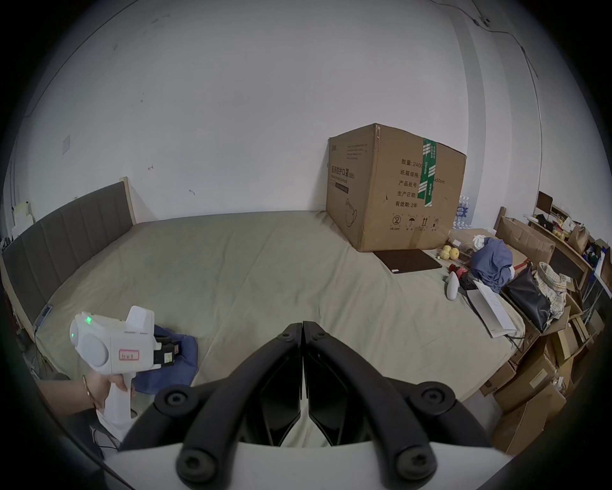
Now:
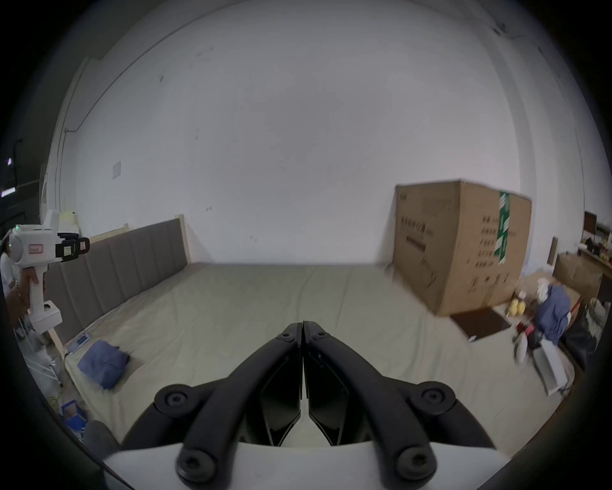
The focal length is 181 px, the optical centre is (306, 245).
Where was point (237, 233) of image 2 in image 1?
[177, 188]
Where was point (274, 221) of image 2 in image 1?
[210, 173]
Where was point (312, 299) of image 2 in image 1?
[240, 239]
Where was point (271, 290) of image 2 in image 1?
[205, 235]
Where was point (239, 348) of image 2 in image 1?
[171, 281]
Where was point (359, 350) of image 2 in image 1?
[275, 275]
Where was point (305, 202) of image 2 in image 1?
[240, 153]
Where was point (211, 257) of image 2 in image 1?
[154, 216]
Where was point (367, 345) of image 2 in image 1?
[284, 272]
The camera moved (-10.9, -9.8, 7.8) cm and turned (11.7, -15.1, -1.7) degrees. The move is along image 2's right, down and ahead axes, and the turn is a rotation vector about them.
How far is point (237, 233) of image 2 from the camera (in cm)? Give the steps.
Same point in image 1: (177, 188)
Lens distortion: too large to triangulate
Depth ≈ 117.0 cm
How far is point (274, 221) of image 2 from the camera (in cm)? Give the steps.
Same point in image 1: (210, 173)
Lens distortion: too large to triangulate
Depth ≈ 112.5 cm
